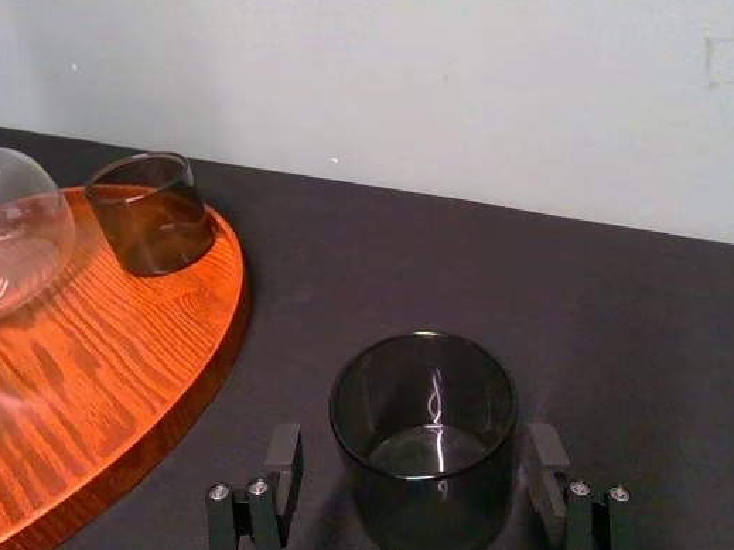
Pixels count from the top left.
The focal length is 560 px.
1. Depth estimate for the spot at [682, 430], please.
0.233 m.
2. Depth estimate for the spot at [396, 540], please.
0.191 m.
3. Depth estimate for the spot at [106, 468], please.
0.237 m.
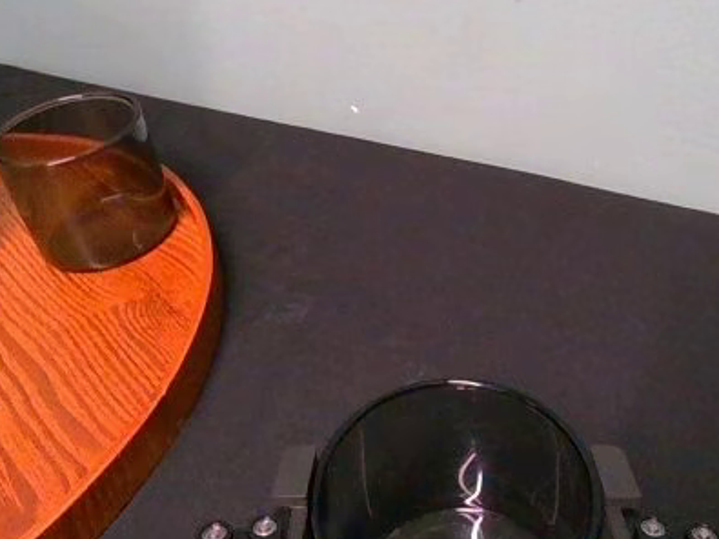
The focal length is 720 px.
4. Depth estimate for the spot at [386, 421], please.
0.189 m.
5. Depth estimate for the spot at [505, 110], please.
0.363 m.
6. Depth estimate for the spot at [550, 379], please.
0.259 m.
